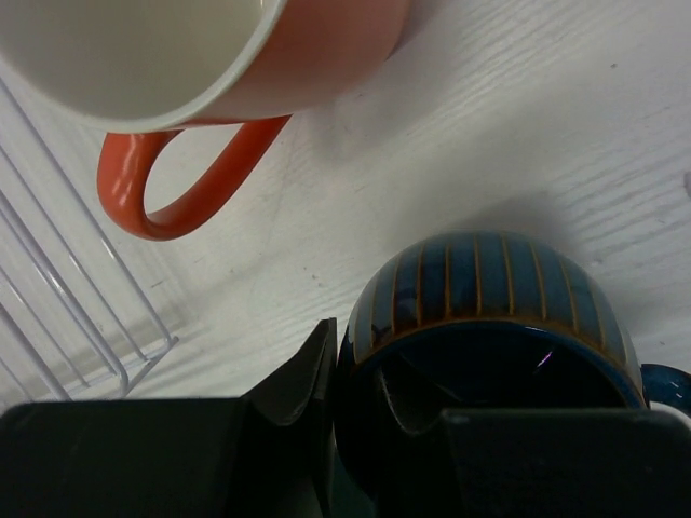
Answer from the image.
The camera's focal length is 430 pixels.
Of point x=574, y=244 and point x=150, y=318, the one sitting further away is point x=150, y=318.
Along the camera's viewing axis, point x=390, y=267 is 12.5 cm out.
Point x=557, y=107 sits 14.3 cm from the camera.
The front-to-back separation from point x=174, y=460 back to point x=54, y=202 is 20.3 cm.
